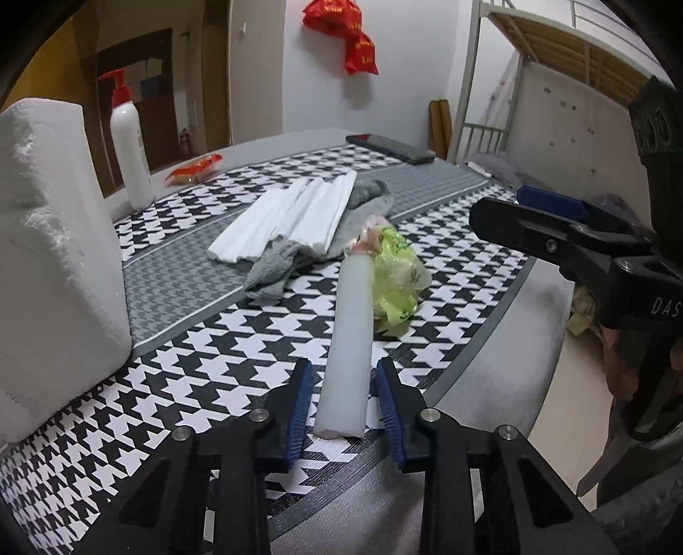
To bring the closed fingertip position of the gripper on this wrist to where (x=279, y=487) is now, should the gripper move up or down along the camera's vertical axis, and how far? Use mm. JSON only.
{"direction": "down", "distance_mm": 48}

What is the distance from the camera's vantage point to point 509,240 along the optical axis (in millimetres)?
88

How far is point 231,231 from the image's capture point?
19.8 centimetres

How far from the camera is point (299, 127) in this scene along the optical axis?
1.192m

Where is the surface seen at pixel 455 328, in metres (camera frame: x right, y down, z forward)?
(0.071, 0.020, 0.156)

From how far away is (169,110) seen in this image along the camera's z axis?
2171mm

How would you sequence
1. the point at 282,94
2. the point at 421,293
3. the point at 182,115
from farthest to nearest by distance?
the point at 182,115
the point at 282,94
the point at 421,293

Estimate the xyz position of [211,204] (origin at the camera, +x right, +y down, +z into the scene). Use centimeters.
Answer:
(-14.7, -10.3, 25.3)

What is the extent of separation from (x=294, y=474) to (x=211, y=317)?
105 millimetres

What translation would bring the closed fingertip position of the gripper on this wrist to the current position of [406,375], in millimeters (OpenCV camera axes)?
(34, 7, 3)

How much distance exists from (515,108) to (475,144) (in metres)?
0.758

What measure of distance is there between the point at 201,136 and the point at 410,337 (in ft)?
10.386

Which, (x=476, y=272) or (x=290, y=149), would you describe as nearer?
(x=476, y=272)

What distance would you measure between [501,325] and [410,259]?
85 mm

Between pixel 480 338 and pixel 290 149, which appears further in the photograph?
pixel 290 149

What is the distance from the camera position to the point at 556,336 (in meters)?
0.154

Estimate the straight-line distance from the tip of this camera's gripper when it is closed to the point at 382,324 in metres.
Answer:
0.033

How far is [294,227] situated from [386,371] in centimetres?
12.7

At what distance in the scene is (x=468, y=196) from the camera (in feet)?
1.015

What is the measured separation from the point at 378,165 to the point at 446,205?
0.452 feet

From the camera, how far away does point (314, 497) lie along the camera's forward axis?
0.088m

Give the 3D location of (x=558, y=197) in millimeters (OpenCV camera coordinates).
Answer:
(156, -72, 132)

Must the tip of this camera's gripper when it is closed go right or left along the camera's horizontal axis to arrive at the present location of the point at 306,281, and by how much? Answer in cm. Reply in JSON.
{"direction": "left", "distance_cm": 2.5}

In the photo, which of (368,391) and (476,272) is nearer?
(368,391)

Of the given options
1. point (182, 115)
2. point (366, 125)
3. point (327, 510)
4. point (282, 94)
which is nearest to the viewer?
point (327, 510)

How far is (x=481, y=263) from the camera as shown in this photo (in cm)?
20.6

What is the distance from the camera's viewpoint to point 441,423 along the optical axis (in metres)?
0.072
